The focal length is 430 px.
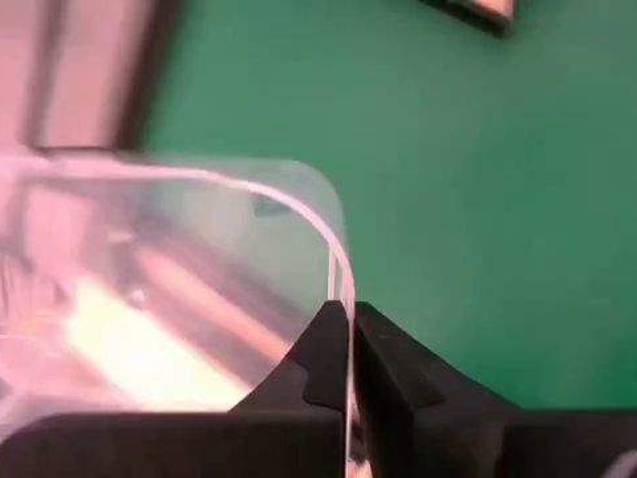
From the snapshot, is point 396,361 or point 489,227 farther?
point 489,227

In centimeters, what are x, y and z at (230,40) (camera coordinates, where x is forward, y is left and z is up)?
(30.4, 6.2, 14.1)

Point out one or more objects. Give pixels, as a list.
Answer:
- clear basket (154, 267)

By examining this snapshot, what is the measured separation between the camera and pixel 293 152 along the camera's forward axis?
0.983 ft

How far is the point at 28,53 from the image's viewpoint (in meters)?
0.38

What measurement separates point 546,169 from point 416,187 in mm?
74

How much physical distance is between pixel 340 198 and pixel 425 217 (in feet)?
0.19

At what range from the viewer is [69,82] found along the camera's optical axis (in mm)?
366

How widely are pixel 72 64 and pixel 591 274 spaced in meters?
0.42

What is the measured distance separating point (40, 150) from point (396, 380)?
431mm

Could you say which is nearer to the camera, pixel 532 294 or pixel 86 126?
pixel 532 294

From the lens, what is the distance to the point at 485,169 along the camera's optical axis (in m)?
0.26

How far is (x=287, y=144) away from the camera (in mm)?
301

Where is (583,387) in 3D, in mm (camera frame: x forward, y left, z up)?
(261, -162, -91)

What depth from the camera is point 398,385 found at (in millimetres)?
65

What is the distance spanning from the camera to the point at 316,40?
0.28m

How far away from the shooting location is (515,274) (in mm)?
263

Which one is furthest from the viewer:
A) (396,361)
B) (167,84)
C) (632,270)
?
(167,84)
